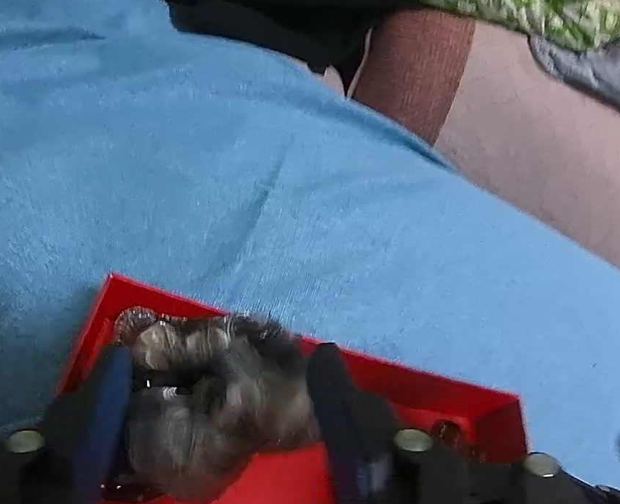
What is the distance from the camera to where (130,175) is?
0.873 ft

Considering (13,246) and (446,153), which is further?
(446,153)

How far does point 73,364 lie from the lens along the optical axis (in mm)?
144

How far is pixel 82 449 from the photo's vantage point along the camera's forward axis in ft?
0.226

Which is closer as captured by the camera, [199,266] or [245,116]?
[199,266]

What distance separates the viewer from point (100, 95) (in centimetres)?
30.4

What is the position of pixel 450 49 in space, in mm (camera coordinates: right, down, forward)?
(168, -223, 454)

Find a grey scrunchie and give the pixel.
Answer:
(217, 408)

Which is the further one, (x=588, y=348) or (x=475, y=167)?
(x=475, y=167)

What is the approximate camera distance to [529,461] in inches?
2.84

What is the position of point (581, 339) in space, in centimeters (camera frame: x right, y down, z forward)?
(26.8, 8.4, 37.2)

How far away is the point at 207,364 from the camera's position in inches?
5.91

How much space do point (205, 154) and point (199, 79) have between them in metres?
0.103

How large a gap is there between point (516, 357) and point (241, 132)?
28.0cm

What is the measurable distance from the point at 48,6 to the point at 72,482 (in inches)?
17.50

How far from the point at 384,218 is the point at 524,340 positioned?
15.5 centimetres

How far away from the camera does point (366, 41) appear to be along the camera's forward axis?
497 millimetres

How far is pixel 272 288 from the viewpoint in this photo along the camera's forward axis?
255mm
